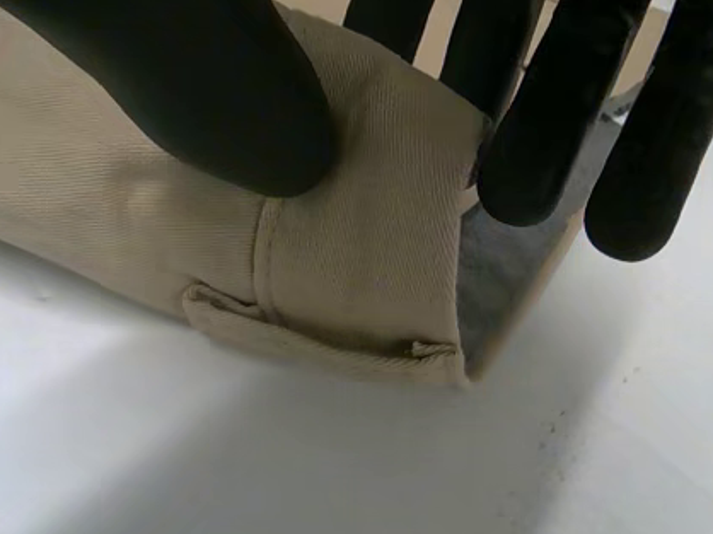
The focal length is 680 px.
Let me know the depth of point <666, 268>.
8.8 inches
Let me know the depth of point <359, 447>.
5.6 inches
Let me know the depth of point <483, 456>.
5.9 inches
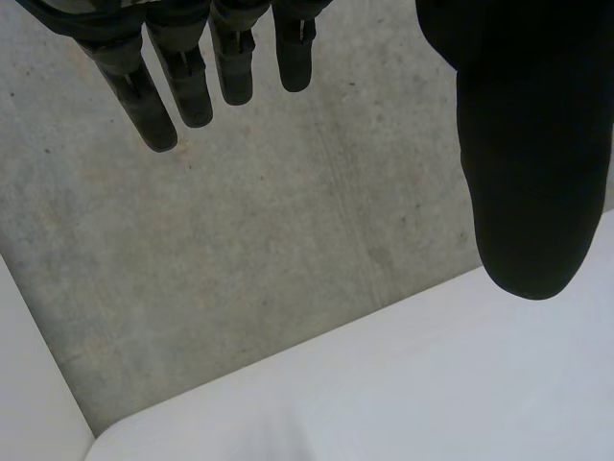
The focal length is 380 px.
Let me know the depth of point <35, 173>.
23.4 inches
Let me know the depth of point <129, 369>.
26.1 inches
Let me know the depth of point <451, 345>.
22.1 inches
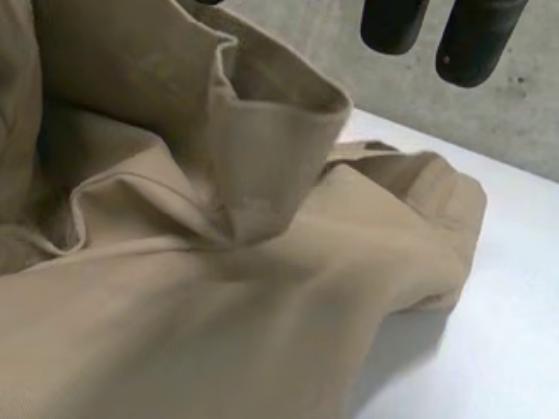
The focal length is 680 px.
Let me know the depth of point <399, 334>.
13.1 inches
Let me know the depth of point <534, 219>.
21.6 inches
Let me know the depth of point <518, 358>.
13.4 inches
